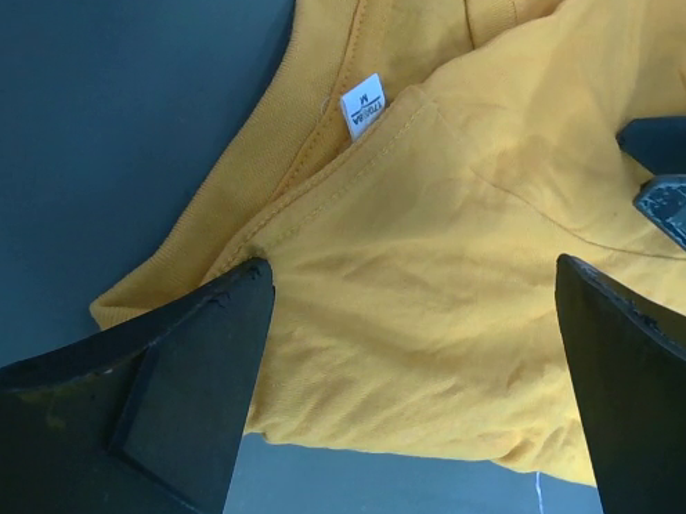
Q: gripper to the little white size tag seen at (363, 104): go left or go right?
A: The answer is left.
Q: Gripper pointing at the cloth seen at (531, 10) with under 3 centimetres of offset from its axis? True or false?
A: false
Q: would 3 centimetres of forward travel leave the gripper short of the little white size tag seen at (363, 104)
True or false?
A: true
Q: tcp to the cloth seen at (531, 10) along the approach axis, how far
A: Approximately 9.4 centimetres.
